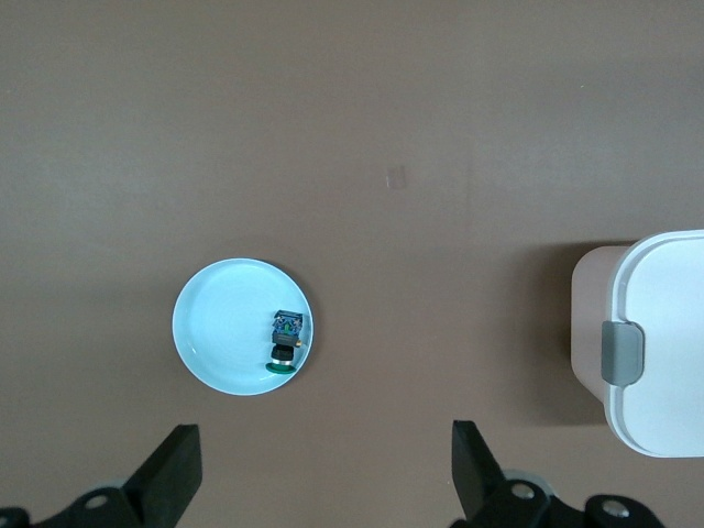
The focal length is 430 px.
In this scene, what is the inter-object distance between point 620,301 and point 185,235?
515 millimetres

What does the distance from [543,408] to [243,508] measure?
44.8cm

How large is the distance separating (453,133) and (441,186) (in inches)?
2.69

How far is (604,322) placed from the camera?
1.434 ft

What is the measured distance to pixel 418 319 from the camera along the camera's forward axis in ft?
1.881

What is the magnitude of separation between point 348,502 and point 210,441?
213mm

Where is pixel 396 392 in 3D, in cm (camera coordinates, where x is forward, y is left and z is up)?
(58.5, -5.6, -17.0)

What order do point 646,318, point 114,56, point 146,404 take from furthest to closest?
point 146,404, point 114,56, point 646,318

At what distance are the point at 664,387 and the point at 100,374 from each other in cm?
68.6

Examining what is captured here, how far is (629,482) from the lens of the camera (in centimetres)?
60.0

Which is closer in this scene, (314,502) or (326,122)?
(326,122)

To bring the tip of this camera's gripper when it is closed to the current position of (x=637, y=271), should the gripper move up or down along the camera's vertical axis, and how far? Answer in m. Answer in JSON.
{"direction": "up", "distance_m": 0.060}

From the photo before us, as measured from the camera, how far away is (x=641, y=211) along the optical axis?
1.825ft

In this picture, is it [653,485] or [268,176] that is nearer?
[268,176]

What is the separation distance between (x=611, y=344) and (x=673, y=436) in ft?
0.394

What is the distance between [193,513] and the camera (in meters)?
0.607

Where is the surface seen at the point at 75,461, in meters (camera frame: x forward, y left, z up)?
(0.597, 0.396, -0.273)

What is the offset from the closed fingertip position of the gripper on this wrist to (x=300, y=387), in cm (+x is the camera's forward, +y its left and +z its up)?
(42.0, 6.5, -10.1)

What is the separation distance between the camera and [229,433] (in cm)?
59.2

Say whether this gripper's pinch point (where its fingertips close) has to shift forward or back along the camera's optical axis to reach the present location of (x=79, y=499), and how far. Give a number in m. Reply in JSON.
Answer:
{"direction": "back", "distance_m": 0.060}

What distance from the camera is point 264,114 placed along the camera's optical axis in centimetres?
54.2

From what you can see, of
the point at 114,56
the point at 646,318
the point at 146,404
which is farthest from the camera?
the point at 146,404

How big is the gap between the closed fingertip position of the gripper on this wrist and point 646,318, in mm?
399

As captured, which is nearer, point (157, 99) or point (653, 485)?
point (157, 99)

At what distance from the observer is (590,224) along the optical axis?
558 millimetres

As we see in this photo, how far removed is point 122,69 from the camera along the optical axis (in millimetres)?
536

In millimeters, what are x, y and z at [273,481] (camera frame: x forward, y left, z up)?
(601, 116, -301)
